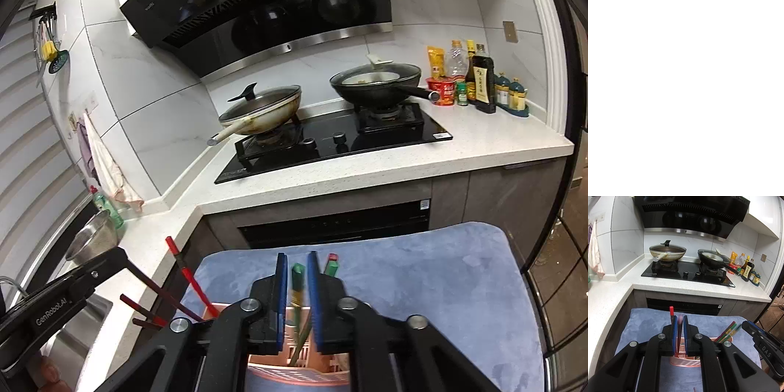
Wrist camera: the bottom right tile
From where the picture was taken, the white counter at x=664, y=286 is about 557 millimeters away.
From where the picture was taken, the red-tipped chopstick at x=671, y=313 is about 194 millimeters away.
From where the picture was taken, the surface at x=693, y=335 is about 83 millimeters away.
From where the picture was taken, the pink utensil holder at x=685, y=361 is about 204 millimeters away.
